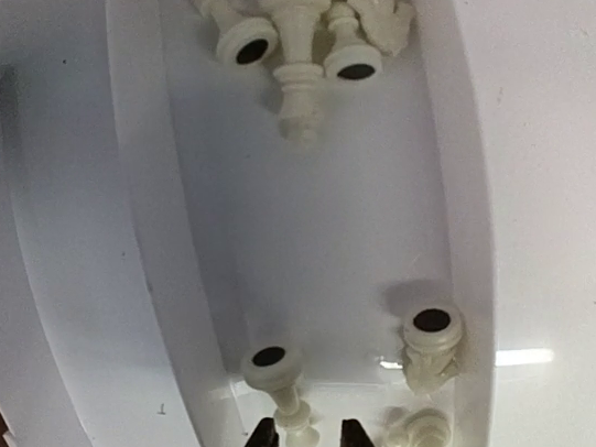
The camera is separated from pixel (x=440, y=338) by 4 in.
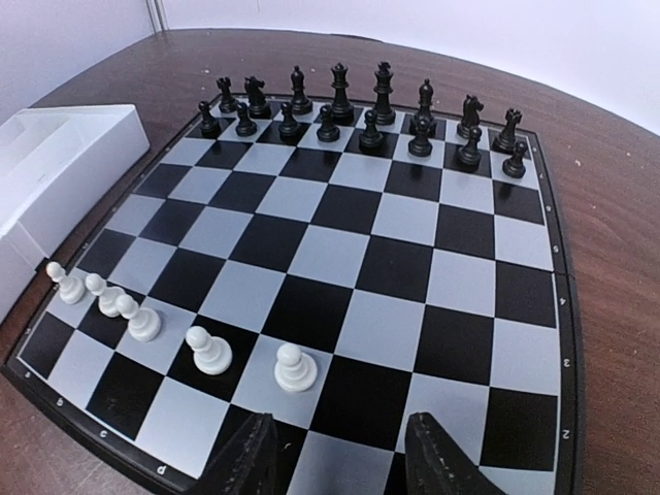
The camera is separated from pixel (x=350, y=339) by 5 in.
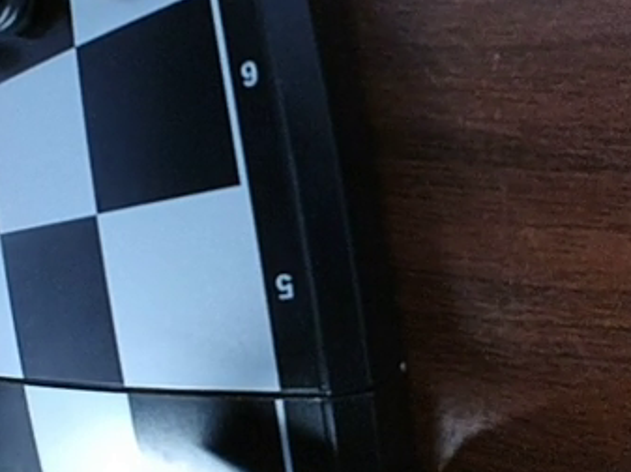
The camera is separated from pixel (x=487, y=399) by 4 in.
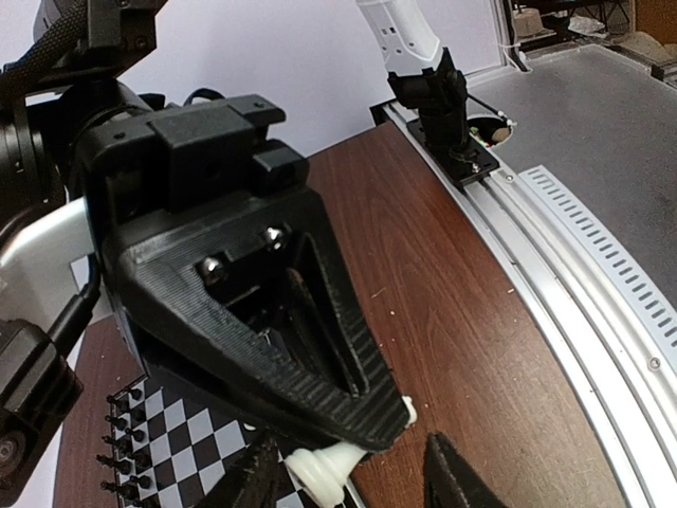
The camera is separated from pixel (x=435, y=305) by 13 in.
